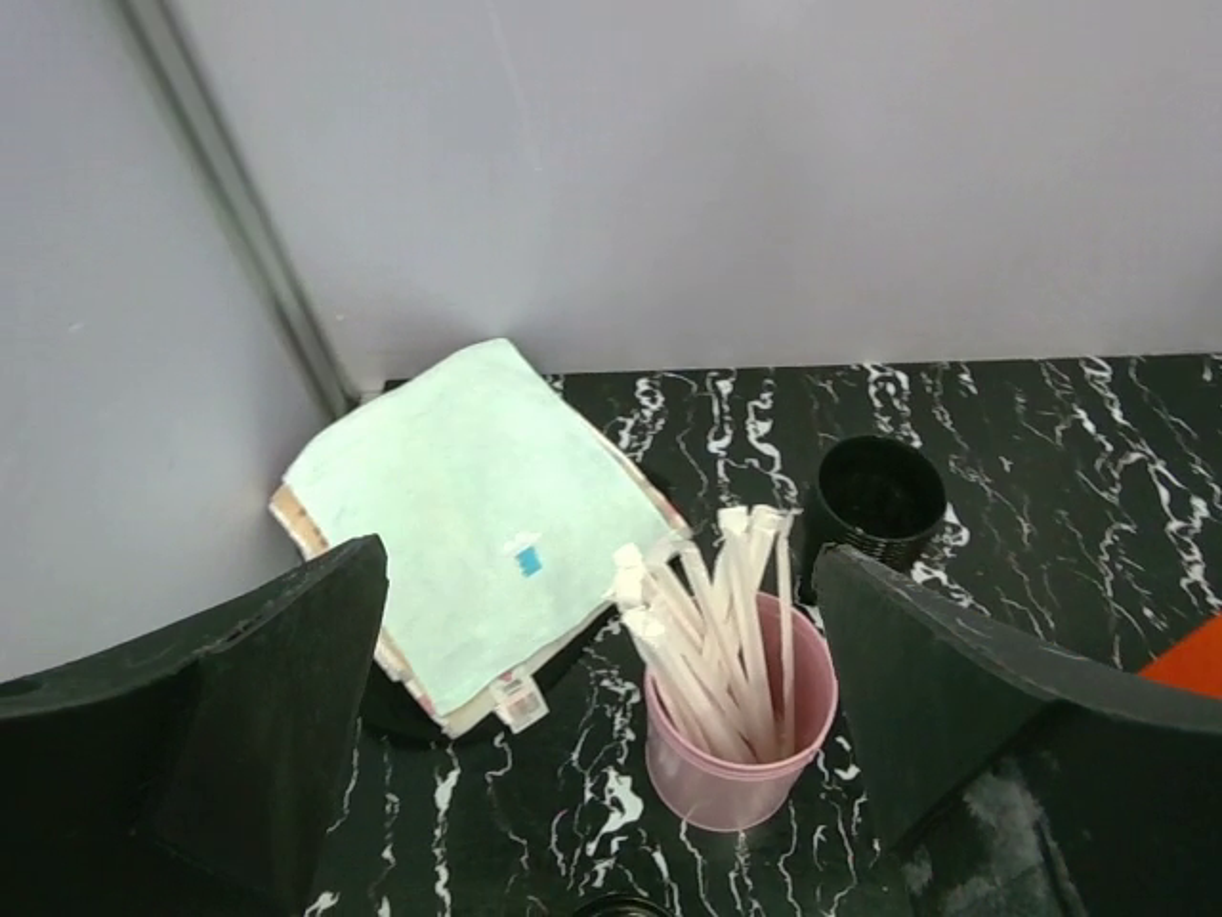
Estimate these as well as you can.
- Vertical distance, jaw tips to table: 42.5 centimeters
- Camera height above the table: 55.6 centimeters
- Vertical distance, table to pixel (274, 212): 20.7 centimeters
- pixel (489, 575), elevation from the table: 3.6 centimeters
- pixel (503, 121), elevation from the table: 27.2 centimeters
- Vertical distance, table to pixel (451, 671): 3.2 centimeters
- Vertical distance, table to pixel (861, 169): 22.1 centimeters
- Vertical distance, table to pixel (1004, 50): 30.9 centimeters
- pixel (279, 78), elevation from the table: 31.2 centimeters
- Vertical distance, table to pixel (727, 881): 0.0 centimeters
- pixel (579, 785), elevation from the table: 0.0 centimeters
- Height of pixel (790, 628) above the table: 15.0 centimeters
